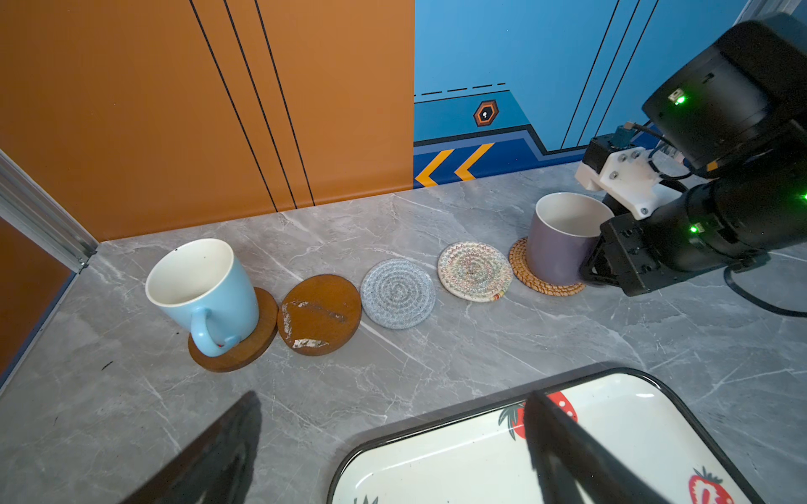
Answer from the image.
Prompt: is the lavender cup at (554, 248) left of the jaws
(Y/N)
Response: N

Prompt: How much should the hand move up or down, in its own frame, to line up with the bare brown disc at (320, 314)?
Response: Down by 15.1 cm

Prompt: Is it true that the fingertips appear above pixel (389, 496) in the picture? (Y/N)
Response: Y

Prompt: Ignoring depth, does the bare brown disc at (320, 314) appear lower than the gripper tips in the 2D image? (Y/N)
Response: N

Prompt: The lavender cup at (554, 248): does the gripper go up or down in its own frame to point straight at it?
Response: Down

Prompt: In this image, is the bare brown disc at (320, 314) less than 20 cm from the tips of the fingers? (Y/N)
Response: N

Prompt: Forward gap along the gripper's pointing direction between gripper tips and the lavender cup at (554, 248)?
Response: Approx. 24.5 cm

